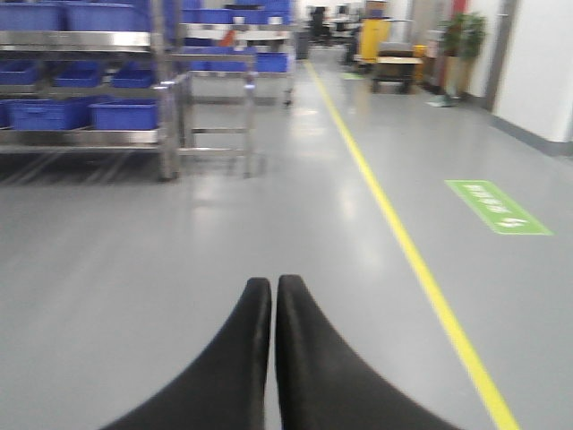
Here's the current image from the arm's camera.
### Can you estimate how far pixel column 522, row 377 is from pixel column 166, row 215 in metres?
1.74 meters

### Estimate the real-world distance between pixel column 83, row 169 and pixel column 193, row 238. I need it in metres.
1.34 meters

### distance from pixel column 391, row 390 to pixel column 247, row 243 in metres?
2.05 meters

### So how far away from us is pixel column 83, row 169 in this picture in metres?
3.03 meters

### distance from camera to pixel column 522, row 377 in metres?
1.34 meters

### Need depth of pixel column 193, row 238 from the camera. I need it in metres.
2.14 meters

